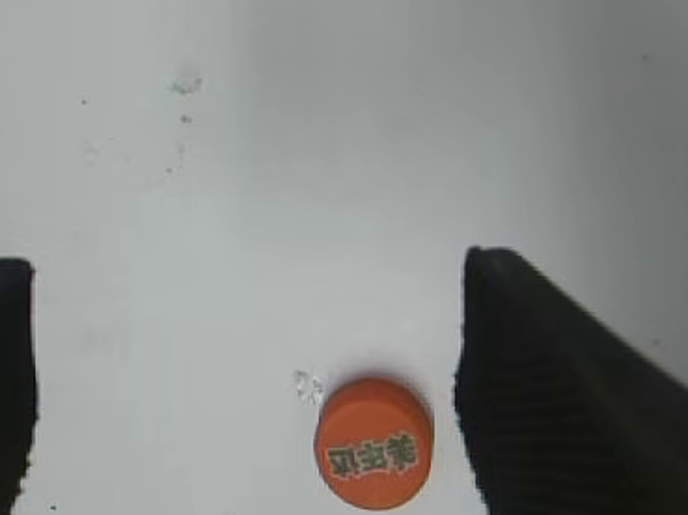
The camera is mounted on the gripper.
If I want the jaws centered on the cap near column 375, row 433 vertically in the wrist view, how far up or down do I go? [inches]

3.4 down

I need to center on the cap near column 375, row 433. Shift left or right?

right

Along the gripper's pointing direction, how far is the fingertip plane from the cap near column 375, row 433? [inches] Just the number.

2.9

